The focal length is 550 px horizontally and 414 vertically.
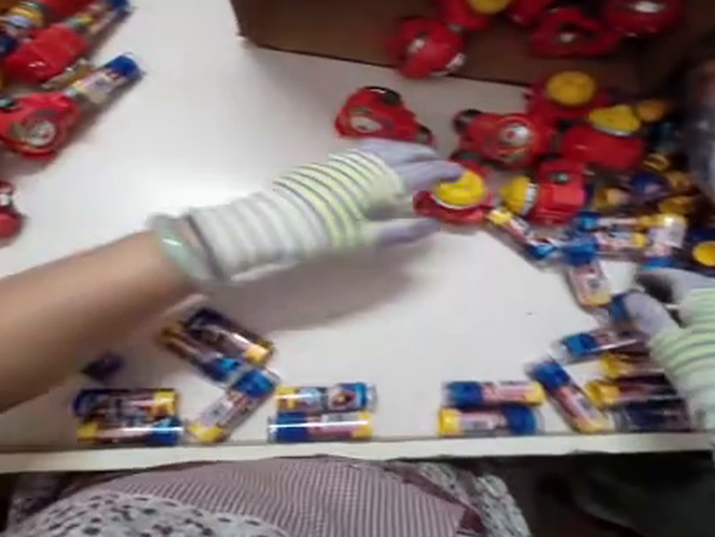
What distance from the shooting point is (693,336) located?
12.99 inches

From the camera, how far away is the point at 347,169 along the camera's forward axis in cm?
32.1

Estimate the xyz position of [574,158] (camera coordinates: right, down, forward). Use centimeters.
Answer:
(17.3, -11.9, 43.7)

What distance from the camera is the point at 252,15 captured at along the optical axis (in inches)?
17.15

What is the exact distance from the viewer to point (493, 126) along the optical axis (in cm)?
44.1

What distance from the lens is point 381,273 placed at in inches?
17.36

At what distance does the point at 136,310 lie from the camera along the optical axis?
0.287 meters

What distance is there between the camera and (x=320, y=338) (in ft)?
1.435

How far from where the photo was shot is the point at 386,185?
0.315 m

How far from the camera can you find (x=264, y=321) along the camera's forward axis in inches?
17.11

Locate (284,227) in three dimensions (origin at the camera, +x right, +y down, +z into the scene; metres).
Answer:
(-0.042, -0.033, 0.310)
